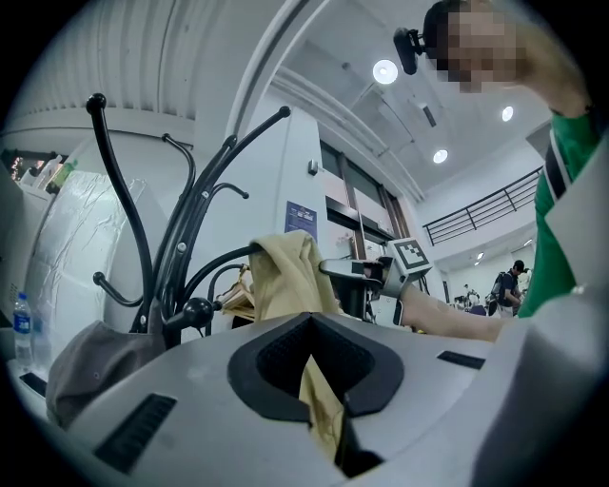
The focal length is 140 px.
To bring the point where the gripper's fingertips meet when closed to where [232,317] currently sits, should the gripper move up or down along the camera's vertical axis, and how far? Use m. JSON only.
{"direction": "down", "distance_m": 0.343}

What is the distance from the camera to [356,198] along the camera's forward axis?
2664mm

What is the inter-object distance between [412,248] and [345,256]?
1.777 meters

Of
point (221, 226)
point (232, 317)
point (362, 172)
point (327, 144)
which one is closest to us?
point (232, 317)

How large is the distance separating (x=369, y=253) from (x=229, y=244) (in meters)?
2.077

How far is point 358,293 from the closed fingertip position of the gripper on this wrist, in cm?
16.3

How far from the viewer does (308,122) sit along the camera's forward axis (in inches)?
81.02

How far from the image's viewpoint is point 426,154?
10.111ft

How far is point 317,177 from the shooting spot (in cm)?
152.6

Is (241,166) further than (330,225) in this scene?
No

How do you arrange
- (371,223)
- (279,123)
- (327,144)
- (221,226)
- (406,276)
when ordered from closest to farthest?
(406,276) → (221,226) → (279,123) → (371,223) → (327,144)

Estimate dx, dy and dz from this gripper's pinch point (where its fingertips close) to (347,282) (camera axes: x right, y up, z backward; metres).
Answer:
(0.065, -0.015, -0.135)

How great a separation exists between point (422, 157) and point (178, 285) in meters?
5.420

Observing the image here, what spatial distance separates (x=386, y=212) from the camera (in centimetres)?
346.5

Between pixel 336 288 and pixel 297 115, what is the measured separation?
281.4 cm

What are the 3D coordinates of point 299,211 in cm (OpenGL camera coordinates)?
(-6.3, 26.7, -119.1)

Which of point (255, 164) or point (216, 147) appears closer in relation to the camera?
point (216, 147)

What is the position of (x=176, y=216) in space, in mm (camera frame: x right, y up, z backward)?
(-192, 40, -168)

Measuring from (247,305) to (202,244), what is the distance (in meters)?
0.430

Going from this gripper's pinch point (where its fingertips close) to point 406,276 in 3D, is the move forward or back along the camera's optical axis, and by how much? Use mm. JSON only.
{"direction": "forward", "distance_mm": 79}

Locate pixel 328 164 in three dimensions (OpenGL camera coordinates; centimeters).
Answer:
(44.4, 160.1, -266.7)

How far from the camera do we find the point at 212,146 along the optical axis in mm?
810

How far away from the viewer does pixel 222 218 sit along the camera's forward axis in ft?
2.718

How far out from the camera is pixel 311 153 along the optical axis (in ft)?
5.456

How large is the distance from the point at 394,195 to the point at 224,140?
16.048 feet

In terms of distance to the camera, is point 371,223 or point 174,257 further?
point 371,223

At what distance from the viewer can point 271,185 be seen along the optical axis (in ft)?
3.735
